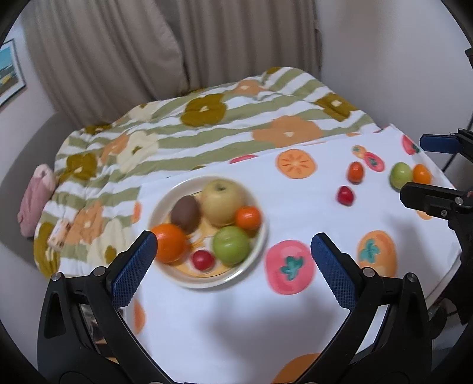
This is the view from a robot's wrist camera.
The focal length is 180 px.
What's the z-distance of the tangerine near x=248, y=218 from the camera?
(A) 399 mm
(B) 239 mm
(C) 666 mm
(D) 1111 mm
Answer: (B) 239 mm
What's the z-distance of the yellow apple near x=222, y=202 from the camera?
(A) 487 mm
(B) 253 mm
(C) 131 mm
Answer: (B) 253 mm
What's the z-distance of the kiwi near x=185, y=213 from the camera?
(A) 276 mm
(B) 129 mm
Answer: (A) 276 mm
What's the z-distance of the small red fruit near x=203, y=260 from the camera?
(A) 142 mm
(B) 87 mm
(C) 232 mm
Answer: (C) 232 mm
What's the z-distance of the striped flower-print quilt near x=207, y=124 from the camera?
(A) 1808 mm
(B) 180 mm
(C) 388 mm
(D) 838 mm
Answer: (D) 838 mm
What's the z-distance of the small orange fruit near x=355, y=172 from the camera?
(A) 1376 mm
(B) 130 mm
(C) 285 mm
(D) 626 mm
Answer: (C) 285 mm
